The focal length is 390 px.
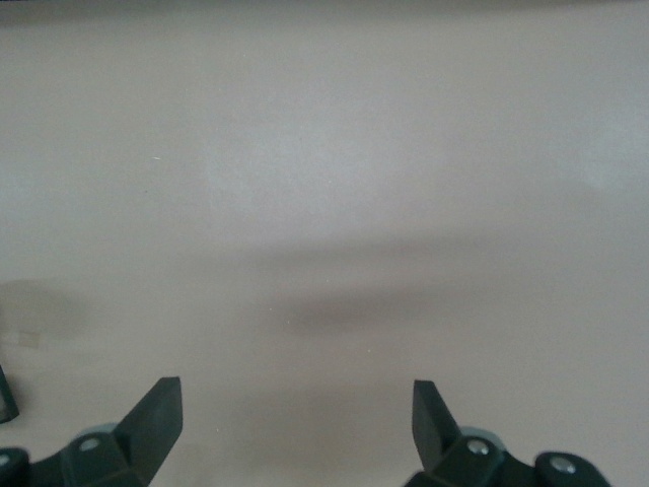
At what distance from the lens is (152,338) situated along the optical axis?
0.56 m

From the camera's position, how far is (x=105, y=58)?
1.709ft

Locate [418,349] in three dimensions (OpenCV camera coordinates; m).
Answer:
(0.133, 0.152, 0.571)

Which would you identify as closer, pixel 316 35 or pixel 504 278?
pixel 316 35

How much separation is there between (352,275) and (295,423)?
0.24 m

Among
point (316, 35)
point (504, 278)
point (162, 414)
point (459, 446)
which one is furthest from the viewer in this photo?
point (504, 278)

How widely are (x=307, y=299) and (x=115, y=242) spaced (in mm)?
283

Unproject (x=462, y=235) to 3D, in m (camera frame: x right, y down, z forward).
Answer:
(0.192, -0.013, 0.554)

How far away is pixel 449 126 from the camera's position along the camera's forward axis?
536 millimetres

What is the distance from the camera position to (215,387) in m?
0.57

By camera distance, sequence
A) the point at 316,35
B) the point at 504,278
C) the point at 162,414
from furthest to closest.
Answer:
1. the point at 504,278
2. the point at 316,35
3. the point at 162,414

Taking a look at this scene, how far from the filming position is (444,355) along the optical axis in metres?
0.57

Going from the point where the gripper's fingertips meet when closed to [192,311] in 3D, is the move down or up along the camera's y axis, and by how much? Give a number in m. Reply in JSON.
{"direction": "down", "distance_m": 0.036}

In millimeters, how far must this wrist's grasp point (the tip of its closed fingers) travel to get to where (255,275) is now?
403

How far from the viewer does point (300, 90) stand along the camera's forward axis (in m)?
0.53

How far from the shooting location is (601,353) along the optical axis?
575 mm

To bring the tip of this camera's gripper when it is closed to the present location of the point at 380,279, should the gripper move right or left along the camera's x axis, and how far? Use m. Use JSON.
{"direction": "right", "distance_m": 0.087}

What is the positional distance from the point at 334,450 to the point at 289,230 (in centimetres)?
33.7

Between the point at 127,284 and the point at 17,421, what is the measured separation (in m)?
0.27

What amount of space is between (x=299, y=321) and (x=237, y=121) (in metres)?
0.29

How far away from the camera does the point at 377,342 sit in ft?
1.87

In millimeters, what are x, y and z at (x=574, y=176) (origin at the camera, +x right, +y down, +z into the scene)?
(347, -97, 546)

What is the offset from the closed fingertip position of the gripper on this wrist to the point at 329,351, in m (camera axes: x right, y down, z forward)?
(0.014, 0.095, 0.406)

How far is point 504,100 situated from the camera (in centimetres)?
53.3

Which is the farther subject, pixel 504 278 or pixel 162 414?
pixel 504 278

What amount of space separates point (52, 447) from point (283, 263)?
1.464 feet
